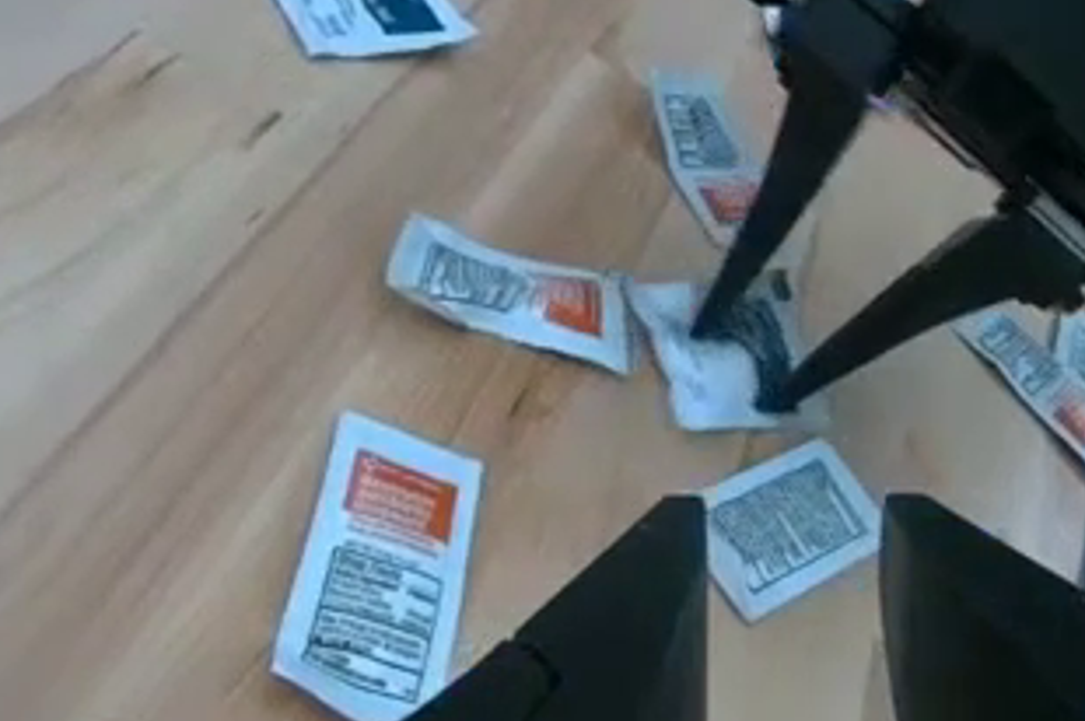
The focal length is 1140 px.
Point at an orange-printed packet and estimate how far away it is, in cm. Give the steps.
Location: (376, 607)
Endpoints: (304, 554), (458, 599)
Apparent size = √((458 − 304)² + (599 − 554)²) = 160 px
Real size ≈ 3.0 cm
Depth = focal length × real size / apparent size = 1140 × 3.0 / 160 = 21.4 cm
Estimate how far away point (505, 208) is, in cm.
29.0
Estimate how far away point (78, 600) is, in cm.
18.3
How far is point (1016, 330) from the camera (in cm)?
36.9
